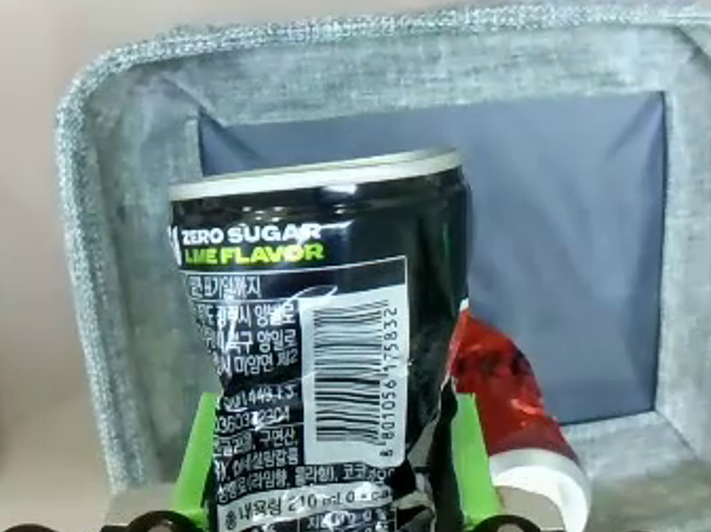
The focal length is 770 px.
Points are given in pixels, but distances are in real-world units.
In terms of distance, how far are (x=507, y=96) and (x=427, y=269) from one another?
216 millimetres

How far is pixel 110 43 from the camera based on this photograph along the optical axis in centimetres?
30.4

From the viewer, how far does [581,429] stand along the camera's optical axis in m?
0.357

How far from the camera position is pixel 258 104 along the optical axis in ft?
1.001

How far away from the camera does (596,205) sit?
331 millimetres

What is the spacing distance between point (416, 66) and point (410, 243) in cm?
20.7

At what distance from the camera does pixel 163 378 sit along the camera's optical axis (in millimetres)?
320

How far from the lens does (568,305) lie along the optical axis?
34.2 cm

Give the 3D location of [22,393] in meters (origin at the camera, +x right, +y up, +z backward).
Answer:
(-0.157, -0.062, -0.337)

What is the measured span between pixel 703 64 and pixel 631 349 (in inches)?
5.35

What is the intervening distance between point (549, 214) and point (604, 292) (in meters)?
0.047

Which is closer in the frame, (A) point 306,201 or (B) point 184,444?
(A) point 306,201

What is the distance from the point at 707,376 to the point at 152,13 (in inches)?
11.94

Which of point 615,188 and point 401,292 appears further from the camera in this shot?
point 615,188

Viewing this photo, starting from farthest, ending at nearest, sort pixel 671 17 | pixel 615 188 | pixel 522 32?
pixel 615 188 > pixel 522 32 > pixel 671 17

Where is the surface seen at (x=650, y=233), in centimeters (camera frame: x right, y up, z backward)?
(13.7, 1.5, -33.6)

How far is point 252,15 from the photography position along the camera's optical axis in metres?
0.306

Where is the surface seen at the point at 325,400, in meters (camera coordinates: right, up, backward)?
(-0.005, -0.022, -0.123)

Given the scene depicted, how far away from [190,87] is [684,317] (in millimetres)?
247

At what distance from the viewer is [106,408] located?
0.842 ft

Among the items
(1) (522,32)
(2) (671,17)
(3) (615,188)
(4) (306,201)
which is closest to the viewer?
(4) (306,201)

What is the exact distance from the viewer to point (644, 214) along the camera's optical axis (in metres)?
0.334

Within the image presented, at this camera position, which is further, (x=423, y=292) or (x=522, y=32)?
(x=522, y=32)
